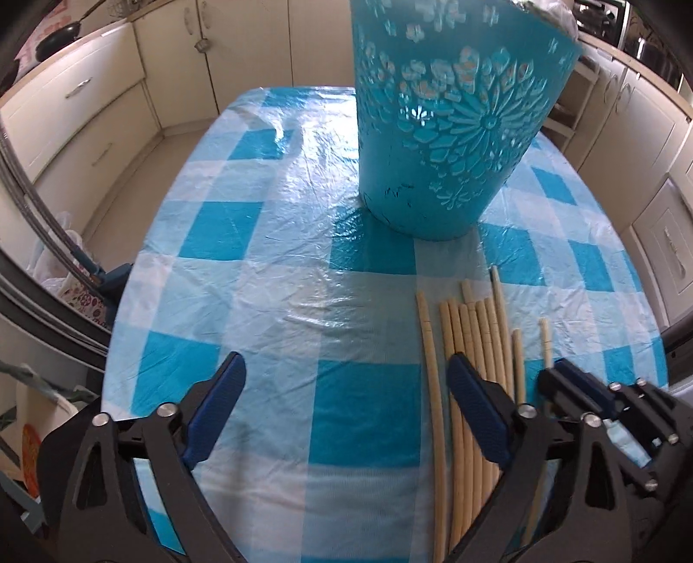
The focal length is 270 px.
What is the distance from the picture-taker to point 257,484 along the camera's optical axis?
0.326 feet

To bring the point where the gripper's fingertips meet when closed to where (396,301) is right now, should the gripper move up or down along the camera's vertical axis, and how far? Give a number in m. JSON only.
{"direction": "up", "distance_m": 0.023}

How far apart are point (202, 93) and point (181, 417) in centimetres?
131.0

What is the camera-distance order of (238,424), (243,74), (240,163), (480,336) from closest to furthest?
(238,424)
(480,336)
(240,163)
(243,74)

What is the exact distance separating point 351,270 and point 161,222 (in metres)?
0.163

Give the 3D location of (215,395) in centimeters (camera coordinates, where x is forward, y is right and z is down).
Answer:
(8.4, -4.7, 4.2)

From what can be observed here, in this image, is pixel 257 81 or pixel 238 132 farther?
pixel 257 81

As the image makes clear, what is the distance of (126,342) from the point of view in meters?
0.130

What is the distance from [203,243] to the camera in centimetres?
17.2

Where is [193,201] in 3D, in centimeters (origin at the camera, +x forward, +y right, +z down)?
(19.3, -12.8, -6.8)

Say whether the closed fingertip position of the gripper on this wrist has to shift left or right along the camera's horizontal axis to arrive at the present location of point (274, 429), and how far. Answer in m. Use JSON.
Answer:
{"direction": "left", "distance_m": 0.035}

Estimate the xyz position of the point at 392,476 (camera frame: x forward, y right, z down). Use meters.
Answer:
(0.105, 0.024, 0.097)

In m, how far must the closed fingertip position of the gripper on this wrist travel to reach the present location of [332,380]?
0.017

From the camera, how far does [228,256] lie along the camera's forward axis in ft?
0.547

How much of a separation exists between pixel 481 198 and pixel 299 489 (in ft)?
0.628

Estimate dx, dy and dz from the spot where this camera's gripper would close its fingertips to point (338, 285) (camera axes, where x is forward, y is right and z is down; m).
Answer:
(0.029, -0.003, -0.033)

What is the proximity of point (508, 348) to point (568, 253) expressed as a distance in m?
0.133

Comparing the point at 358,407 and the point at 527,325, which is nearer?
the point at 358,407

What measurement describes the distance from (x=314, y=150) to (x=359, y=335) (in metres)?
0.176

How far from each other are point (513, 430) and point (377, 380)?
0.080 m

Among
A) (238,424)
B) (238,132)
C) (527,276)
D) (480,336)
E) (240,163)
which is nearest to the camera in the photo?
(238,424)

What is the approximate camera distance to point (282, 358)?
13.6 cm

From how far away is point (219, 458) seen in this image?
0.105 m

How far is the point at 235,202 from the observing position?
0.192 metres

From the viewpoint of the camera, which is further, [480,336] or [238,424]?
[480,336]

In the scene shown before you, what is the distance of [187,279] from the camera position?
6.18 inches

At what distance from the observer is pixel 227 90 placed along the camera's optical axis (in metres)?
0.853
